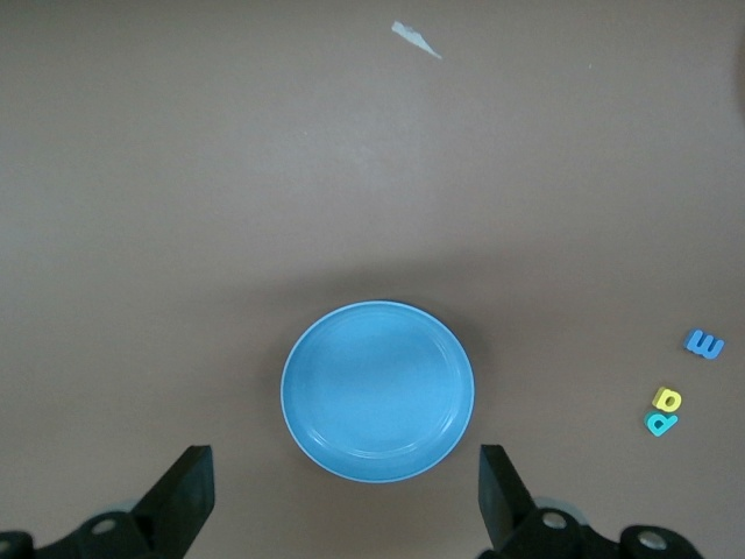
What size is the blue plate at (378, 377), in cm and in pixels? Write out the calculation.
Actual span ≈ 19.5 cm
Opposite edges: (282, 391), (473, 391)
Span in pixels = 473 − 282 = 191 px
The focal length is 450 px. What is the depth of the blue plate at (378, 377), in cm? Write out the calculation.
Depth = focal length × actual span / span in pixels = 450 × 19.5 / 191 = 45.9 cm
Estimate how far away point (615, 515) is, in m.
0.518
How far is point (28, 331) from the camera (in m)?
0.464
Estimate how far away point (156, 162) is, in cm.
44.0
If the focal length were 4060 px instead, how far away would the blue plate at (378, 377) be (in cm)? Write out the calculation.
Depth = focal length × actual span / span in pixels = 4060 × 19.5 / 191 = 414.5 cm
